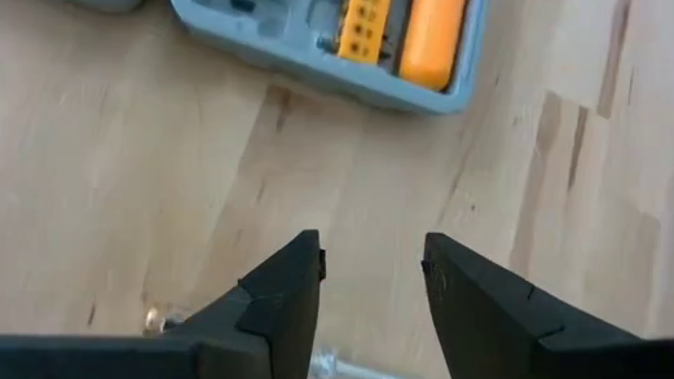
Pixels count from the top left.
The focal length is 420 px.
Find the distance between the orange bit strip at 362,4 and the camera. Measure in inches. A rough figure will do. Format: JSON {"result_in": 6}
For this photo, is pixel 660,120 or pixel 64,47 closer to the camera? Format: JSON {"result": "pixel 64,47"}
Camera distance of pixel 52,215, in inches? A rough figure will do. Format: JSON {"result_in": 6}
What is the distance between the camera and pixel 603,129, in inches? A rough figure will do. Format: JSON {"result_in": 9}
